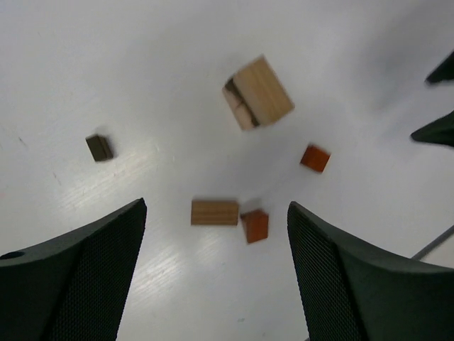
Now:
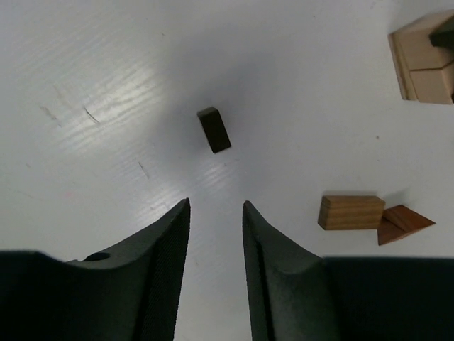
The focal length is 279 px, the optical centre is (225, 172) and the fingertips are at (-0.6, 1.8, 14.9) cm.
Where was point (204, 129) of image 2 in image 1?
[88, 146]
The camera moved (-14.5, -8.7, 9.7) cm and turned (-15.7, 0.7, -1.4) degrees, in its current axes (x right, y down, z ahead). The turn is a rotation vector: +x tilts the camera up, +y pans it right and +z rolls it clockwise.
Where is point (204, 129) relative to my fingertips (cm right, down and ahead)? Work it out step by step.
Match in image 1: (88, 146)
Lens distortion: small
With the camera's turn undone = (88, 146) rotated by (15.7, -0.7, 1.4) degrees = (76, 61)
Shift in x = 76 - 204 = -128 px
Pixels from centre = 76 - 225 = -149 px
Depth = (focal length · move right - pixels from centre · move ahead) / shift = (279 · (-14.5) - (-149) · 9.7) / (-128) = (-4045.5 - (-1445.3)) / (-128) = -2600.2 / (-128) = 20.3 cm
Right of the camera = (x - centre x) · depth / focal length = (204 - 225) · 20.3 / 279 = -1.5 cm
Down from the camera = (y - centre y) · depth / focal length = (129 - 172) · 20.3 / 279 = -3.1 cm
Offset = (right, down, depth) - fingertips = (-1.5, -3.1, 20.3) - (-0.6, 1.8, 14.9) = (-0.9, -4.9, 5.4) cm
Would the fingertips close on that exact spot? no
